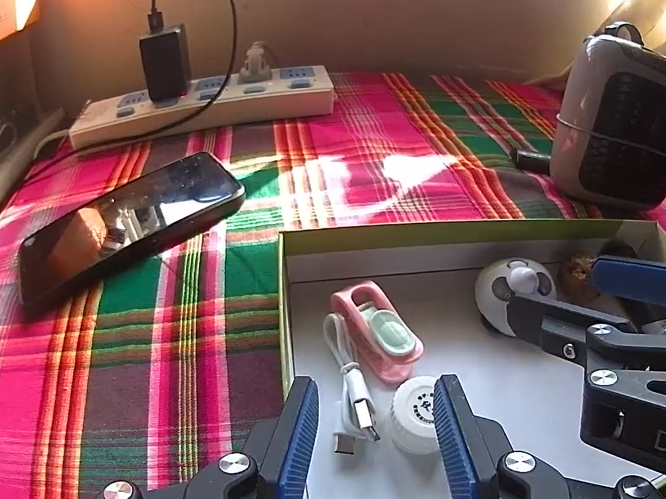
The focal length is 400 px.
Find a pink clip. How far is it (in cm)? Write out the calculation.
Pixel: (365, 308)
Edges: (355, 347), (398, 314)
Size in the image = √((398 - 355)² + (347 - 314)²) = 54 px
Actual size ≈ 2.2 cm
Distance from the camera = focal length × actual size / size in the image = 400 × 2.2 / 54 = 16.3 cm
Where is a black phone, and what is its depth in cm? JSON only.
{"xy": [172, 203], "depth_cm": 22.2}
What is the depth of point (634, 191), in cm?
25.5
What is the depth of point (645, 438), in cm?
7.1
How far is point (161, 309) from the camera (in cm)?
18.3
